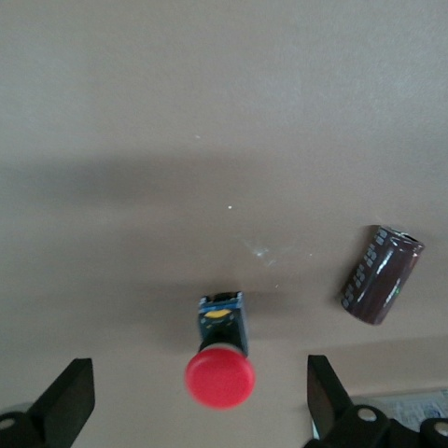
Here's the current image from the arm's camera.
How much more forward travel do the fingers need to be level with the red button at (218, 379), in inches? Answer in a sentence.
Along the tool axis, the red button at (218, 379) sits beyond the tool tip by 1.1in.
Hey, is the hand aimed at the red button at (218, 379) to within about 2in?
yep
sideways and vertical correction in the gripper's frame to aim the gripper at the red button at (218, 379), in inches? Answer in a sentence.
Aligning the claw with the red button at (218, 379) in gripper coordinates takes 0.3in right and 0.9in down.
